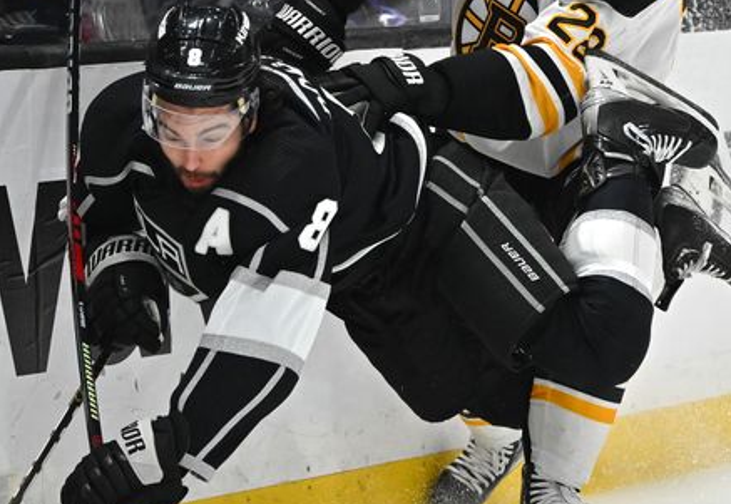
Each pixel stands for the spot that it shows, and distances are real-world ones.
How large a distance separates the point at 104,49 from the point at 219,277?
1.18 m

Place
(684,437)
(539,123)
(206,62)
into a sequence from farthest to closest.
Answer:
(684,437) → (539,123) → (206,62)

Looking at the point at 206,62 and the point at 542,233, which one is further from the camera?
the point at 542,233

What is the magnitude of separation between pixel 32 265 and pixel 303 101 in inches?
39.8

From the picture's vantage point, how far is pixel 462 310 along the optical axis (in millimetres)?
7019

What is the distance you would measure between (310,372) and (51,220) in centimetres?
104

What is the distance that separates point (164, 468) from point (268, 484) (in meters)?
1.89

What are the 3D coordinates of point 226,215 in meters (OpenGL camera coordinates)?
(-0.20, 0.05, -6.10)

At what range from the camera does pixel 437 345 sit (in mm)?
7176

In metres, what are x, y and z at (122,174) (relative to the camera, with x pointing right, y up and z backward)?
(-0.36, 0.12, -6.41)

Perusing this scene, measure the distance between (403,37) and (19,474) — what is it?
5.64ft

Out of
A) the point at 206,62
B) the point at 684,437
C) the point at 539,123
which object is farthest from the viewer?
the point at 684,437

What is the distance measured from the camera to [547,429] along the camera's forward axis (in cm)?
711

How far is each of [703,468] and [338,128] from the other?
10.8 feet

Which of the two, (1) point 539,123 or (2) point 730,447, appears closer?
(1) point 539,123

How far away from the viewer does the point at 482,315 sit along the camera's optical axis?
6.98 meters

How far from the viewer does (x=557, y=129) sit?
284 inches

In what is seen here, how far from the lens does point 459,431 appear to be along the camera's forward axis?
28.6 feet

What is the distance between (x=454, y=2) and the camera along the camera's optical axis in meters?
8.64

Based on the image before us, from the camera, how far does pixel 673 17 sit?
7412 millimetres

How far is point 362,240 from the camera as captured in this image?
6.64 metres

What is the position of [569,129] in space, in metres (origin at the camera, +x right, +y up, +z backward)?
(0.36, 0.22, -7.54)

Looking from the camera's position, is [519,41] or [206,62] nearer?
[206,62]
